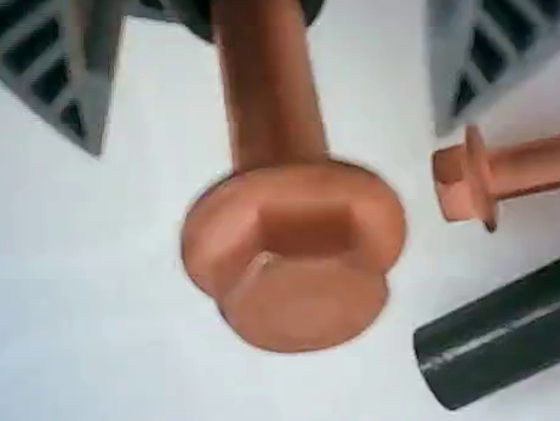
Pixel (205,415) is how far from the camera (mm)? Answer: 222 mm.
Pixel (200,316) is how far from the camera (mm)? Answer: 237 mm.
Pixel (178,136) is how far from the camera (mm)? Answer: 264 mm.
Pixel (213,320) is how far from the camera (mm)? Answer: 238 mm.
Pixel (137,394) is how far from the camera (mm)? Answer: 218 mm.
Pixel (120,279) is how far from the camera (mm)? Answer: 233 mm.
